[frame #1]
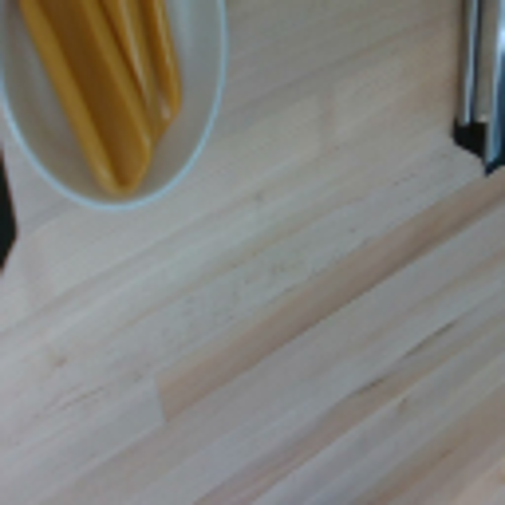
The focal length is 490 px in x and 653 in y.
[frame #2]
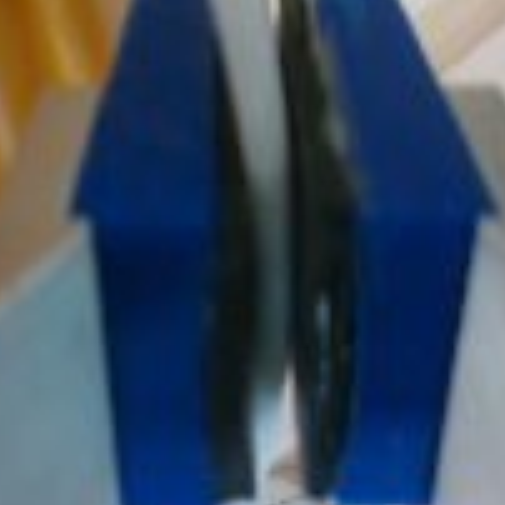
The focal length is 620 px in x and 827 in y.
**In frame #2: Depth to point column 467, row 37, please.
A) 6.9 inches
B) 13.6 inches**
B)

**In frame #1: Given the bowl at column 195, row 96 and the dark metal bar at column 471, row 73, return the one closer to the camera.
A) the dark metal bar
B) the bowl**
B)

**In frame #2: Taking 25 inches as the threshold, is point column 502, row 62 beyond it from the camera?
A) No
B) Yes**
A)

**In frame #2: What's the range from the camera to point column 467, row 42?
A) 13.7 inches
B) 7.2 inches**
A)

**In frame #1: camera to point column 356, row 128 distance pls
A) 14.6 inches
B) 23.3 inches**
A)

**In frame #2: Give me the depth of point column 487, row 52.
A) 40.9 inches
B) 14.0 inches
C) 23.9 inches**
B)

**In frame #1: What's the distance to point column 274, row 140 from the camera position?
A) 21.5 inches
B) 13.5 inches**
B)

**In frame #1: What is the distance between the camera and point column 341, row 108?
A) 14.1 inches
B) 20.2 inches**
A)

